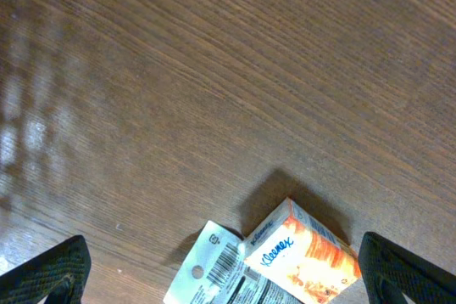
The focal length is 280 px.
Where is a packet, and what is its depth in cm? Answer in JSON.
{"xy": [297, 253], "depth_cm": 18.9}
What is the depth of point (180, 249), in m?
0.230
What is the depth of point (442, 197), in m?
0.204
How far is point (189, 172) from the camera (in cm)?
20.6
